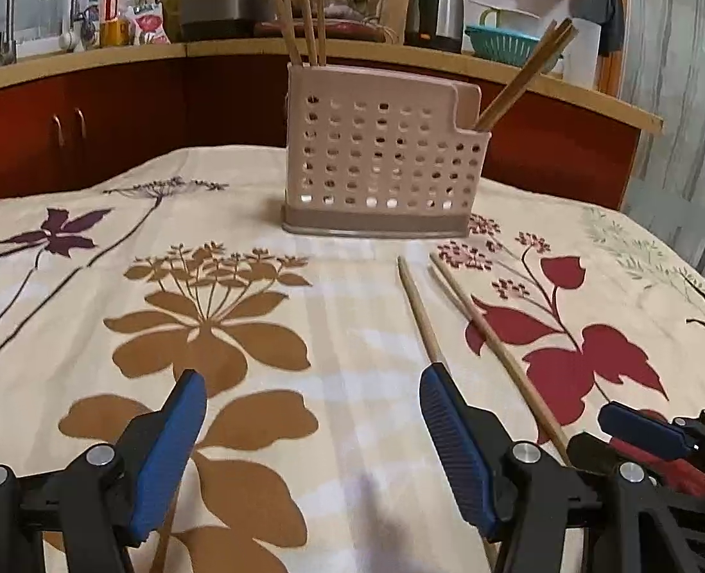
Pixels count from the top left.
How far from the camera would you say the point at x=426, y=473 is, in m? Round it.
Roughly 0.17 meters.
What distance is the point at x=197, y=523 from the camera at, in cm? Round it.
Roughly 13 centimeters.
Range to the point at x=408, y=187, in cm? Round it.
Roughly 34 centimeters.
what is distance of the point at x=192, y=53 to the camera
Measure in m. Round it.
Roughly 0.83 meters.
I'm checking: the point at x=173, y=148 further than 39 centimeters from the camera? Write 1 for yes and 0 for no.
1
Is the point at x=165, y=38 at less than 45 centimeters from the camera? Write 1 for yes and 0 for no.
0
